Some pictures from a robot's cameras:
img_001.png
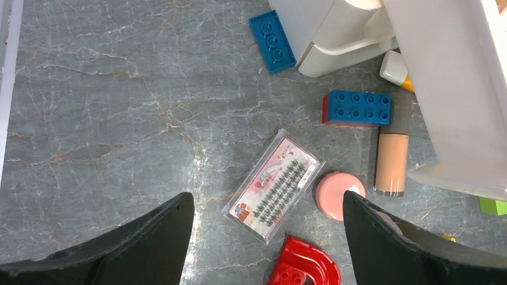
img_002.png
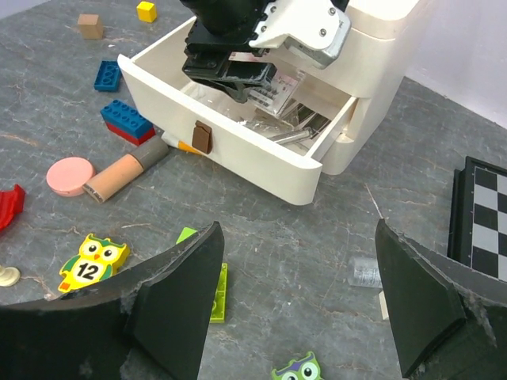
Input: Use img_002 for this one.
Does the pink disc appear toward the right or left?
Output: left
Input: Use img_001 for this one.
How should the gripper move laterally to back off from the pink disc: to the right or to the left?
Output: left
